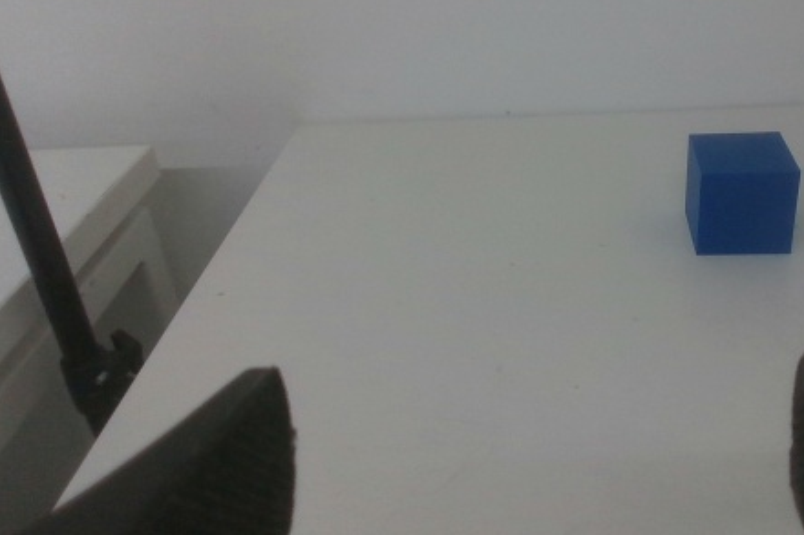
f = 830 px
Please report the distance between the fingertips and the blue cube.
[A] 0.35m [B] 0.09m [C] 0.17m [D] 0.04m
[A] 0.35m
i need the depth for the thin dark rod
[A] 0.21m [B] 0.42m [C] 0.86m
[B] 0.42m
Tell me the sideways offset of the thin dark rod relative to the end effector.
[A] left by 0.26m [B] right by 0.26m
[A] left by 0.26m
